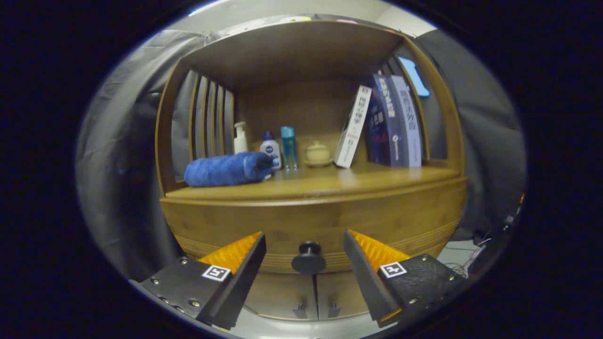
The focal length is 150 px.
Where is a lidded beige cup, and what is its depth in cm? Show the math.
Pixel: (318, 154)
Edge pixels: (305, 153), (330, 153)
Size in the image = 330 - 305 = 25 px
Real size: about 6.9 cm
Distance = focal length * real size / size in the image = 150 * 6.9 / 25 = 41.4 cm
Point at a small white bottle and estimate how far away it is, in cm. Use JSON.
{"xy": [271, 149], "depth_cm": 46.2}
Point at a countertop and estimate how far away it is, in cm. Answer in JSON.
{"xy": [320, 183], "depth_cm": 22.6}
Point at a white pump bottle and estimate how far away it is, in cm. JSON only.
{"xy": [240, 137], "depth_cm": 45.5}
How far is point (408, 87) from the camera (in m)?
0.24
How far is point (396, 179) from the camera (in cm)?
19.7
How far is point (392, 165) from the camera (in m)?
0.31
